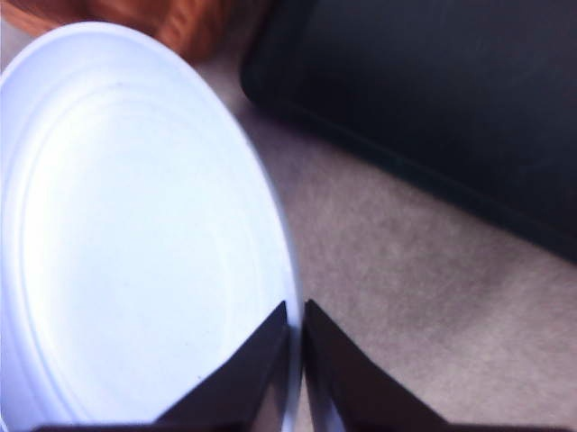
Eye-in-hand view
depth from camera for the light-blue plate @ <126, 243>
16.9 centimeters

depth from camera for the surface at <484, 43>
22.4 centimeters

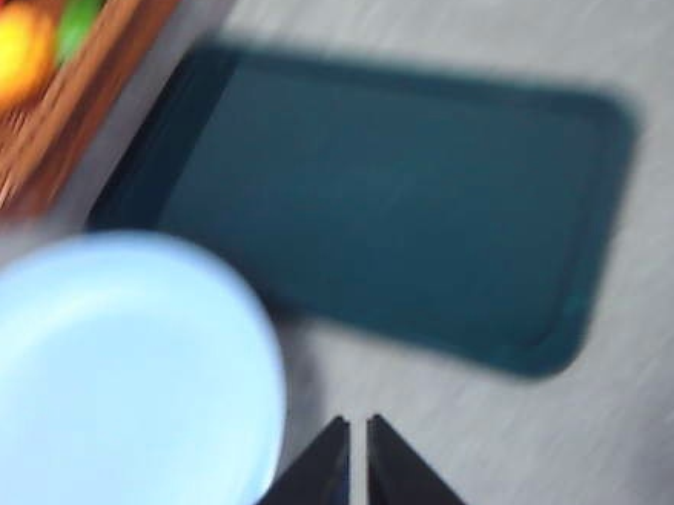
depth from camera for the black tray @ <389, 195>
35.9 centimeters

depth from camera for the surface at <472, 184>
35.1 centimeters

